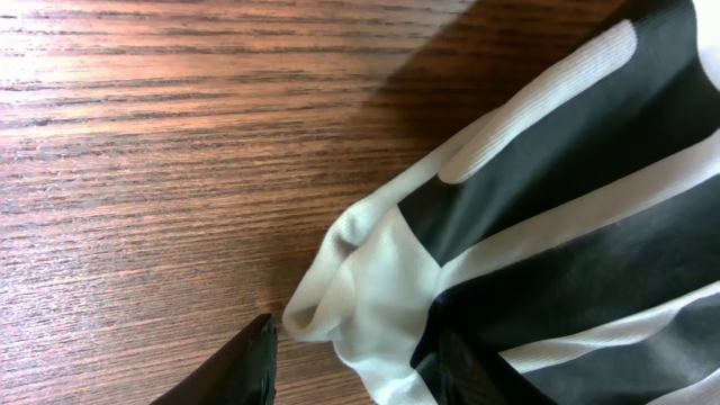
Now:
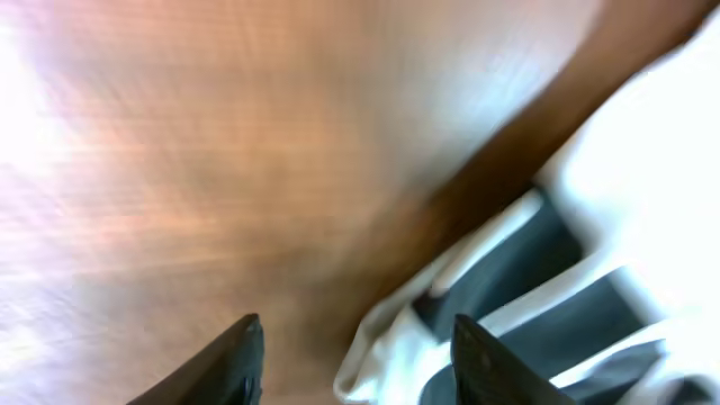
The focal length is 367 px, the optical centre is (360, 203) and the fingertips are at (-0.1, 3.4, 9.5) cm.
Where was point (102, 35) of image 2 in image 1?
out of view
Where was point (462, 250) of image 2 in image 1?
[486, 127]
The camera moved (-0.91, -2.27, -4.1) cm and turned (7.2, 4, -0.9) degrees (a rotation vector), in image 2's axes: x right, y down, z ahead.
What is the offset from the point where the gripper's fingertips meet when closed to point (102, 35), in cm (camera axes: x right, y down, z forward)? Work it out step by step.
Match in image 1: out of view, so can't triangulate
Depth ≈ 8.5 cm
Right of the camera = (x - centre x) * depth / focal length = (102 - 360) * 8.5 / 367 = -6.0 cm
Down from the camera = (y - centre y) * depth / focal length = (35 - 203) * 8.5 / 367 = -3.9 cm
From the fingertips = (right, down, depth) - fingertips = (-6.0, -3.9, 8.5) - (-0.1, 3.4, 9.5) = (-5.9, -7.3, -1.0) cm
Between the fingers? no
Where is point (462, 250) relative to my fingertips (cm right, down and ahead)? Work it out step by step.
Match in image 1: (486, 127)
Lens distortion: small
Corrected for the turn = (486, 127) rotated by (-7.2, -4, 0.9) degrees = (457, 177)
Disparity in y = 177 - 250 = -73 px
Pixels from centre = 177 - 203 = -26 px
Depth = (focal length * move down - pixels from centre * move ahead) / disparity = (367 * (-2.27) - (-26) * (-4.1)) / (-73) = (-833.09 - 106.6) / (-73) = -939.69 / (-73) = 12.9 cm
Right of the camera = (x - centre x) * depth / focal length = (462 - 360) * 12.9 / 367 = 3.6 cm
Down from the camera = (y - centre y) * depth / focal length = (250 - 203) * 12.9 / 367 = 1.7 cm
From the fingertips = (right, down, depth) - fingertips = (3.6, 1.7, 12.9) - (-0.1, 3.4, 9.5) = (3.7, -1.7, 3.4) cm
Between the fingers? no
